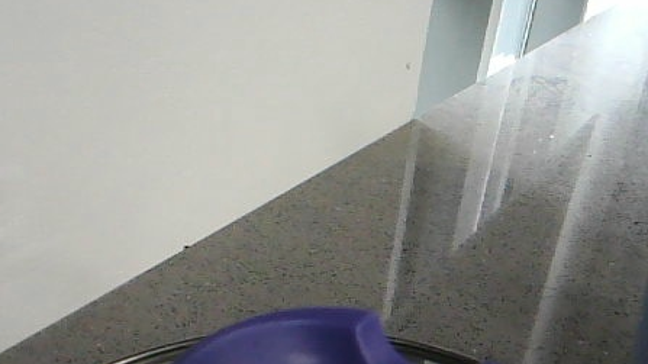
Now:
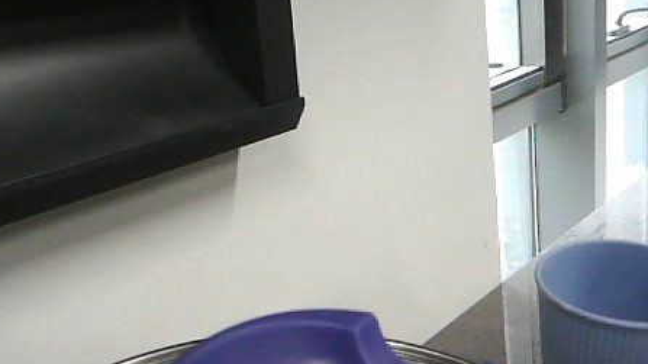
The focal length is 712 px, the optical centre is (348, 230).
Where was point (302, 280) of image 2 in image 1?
[197, 33]
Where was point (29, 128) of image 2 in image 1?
out of view
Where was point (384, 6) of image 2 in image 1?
out of view
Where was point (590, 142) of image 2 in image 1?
[486, 8]
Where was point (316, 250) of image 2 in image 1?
out of view
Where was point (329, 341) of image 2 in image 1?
moved
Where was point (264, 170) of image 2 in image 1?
out of view
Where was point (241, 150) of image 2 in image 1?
out of view
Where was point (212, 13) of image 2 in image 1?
out of view
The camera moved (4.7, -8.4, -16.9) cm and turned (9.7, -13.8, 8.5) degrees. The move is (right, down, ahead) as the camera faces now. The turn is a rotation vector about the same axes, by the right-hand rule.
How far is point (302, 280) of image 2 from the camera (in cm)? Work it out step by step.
Match in image 1: (197, 33)
Lens distortion: small
Without the rotation = (197, 33) rotated by (-9.7, 13.8, -8.5) degrees = (355, 172)
Disparity in y = 172 − 280 = -108 px
Pixels from centre = 172 − 230 = -58 px
Depth = (focal length × move down − pixels from centre × move ahead) ÷ disparity = (712 × (-8.4) − (-58) × (-16.9)) ÷ (-108) = (-5980.8 − 980.2) ÷ (-108) = -6961 ÷ (-108) = 64.5 cm
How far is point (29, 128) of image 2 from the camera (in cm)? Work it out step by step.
Match in image 1: out of view, so can't triangulate
Depth ≈ 39.6 cm
